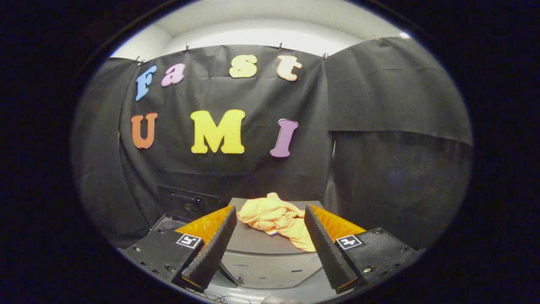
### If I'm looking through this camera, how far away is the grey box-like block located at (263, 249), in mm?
264 millimetres from the camera.

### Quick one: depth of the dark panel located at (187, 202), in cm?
The depth is 50.1 centimetres.

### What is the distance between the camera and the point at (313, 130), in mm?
Its depth is about 872 millimetres.

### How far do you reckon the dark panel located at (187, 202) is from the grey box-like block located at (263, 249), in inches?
Roughly 17.6 inches.

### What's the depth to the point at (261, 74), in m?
That's 0.769 metres.

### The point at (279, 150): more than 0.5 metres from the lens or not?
Yes.

